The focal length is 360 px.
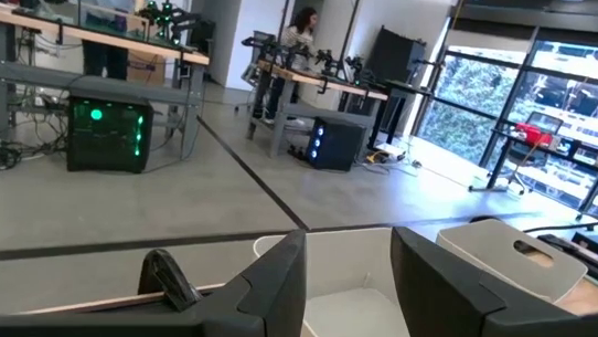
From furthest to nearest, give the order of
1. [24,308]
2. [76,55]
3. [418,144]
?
[418,144]
[76,55]
[24,308]

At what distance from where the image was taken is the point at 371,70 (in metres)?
3.529

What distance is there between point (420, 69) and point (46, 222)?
11.019 feet

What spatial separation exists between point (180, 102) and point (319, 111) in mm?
1250

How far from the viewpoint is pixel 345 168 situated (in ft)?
11.062

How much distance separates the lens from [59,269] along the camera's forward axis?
1510 millimetres

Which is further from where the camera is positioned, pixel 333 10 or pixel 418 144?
pixel 418 144

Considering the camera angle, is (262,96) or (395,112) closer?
(262,96)

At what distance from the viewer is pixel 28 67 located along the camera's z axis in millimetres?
2121

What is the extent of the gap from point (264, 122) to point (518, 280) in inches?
116.94

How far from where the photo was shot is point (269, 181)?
2.786 metres

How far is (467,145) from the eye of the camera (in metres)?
4.467

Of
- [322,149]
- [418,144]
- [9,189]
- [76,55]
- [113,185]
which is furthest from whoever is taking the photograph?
[418,144]

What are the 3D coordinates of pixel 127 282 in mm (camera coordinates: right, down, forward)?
(-726, 483, 1527)

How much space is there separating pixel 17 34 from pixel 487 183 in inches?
168.50

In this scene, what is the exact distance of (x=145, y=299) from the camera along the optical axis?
12.54 inches

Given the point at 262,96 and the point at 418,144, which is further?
the point at 418,144

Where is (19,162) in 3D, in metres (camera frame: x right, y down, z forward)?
(-1.703, -0.032, 2.243)

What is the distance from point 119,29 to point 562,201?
418.1 centimetres

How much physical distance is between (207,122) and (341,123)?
1.512 metres

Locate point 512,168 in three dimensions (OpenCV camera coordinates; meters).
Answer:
(2.384, 0.000, 3.873)

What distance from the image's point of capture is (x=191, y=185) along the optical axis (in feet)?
8.023

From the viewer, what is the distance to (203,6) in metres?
5.553
